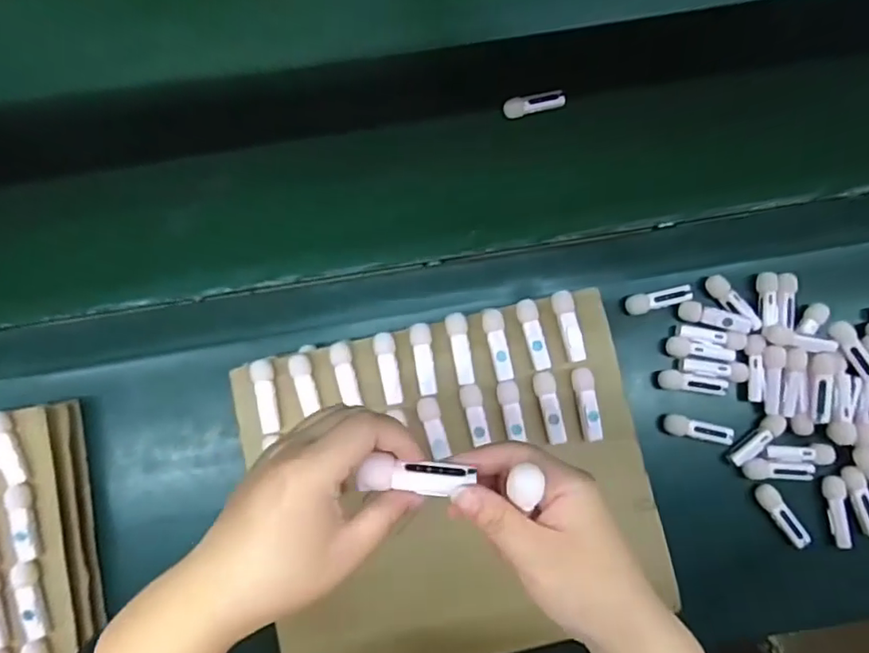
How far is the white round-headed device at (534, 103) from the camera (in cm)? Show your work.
Opposite edges: (502, 111), (565, 95)
True span ≈ 6.9 cm
Span in pixels = √((565 - 502)² + (111 - 95)²) = 65 px
Focal length ≈ 570 px
Depth = focal length · true span / span in pixels = 570 · 6.9 / 65 = 60.5 cm
